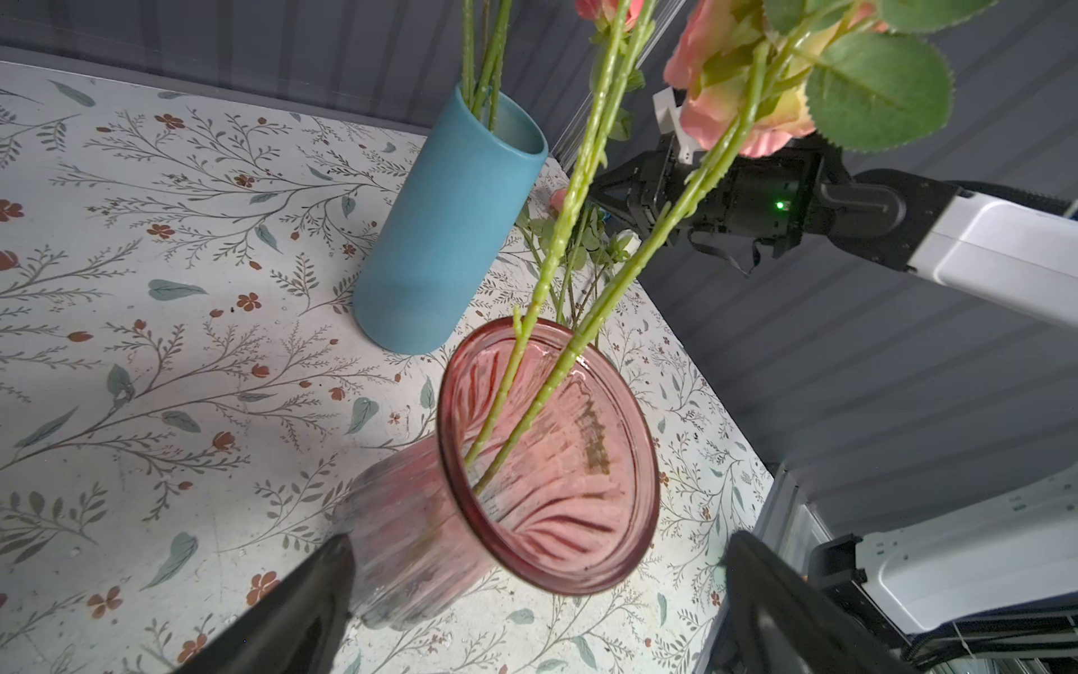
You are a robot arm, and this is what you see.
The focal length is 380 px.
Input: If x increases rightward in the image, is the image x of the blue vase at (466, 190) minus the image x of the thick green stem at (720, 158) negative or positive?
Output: negative
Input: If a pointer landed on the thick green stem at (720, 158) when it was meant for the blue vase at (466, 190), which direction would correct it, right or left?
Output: left
